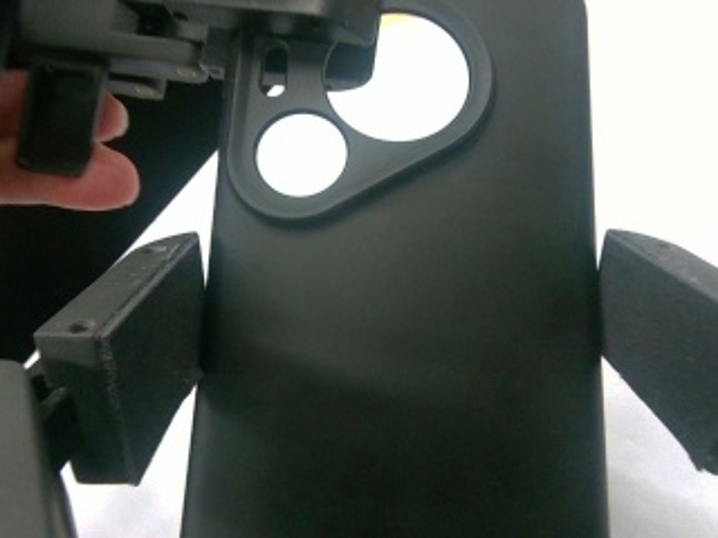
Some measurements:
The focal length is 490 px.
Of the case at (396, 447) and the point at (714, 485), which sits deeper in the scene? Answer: That's the point at (714, 485).
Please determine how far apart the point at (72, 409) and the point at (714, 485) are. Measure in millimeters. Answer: approx 149 millimeters
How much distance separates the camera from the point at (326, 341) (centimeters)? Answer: About 8.3 centimeters.
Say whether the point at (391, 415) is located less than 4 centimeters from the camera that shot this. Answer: nope
